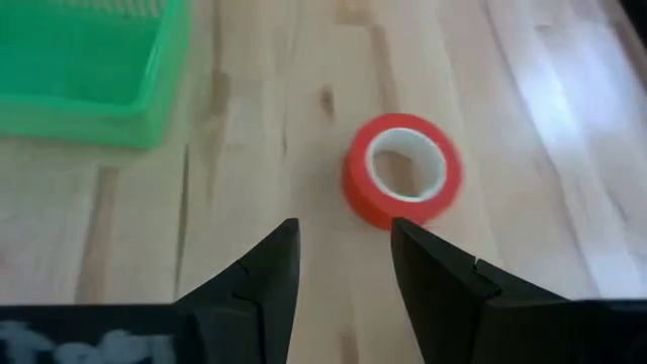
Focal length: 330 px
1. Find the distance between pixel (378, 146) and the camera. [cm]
approx. 19.0 cm
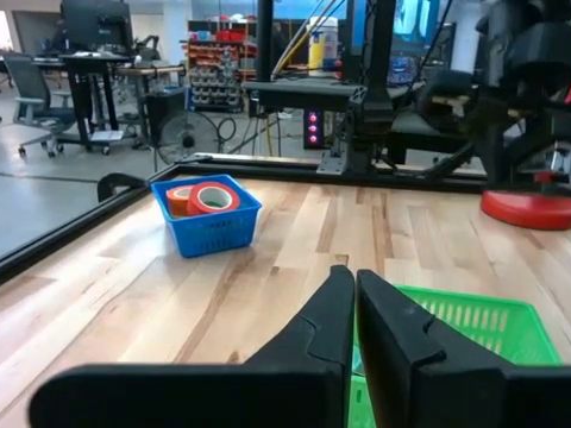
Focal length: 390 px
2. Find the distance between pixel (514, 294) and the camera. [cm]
approx. 37.2 cm
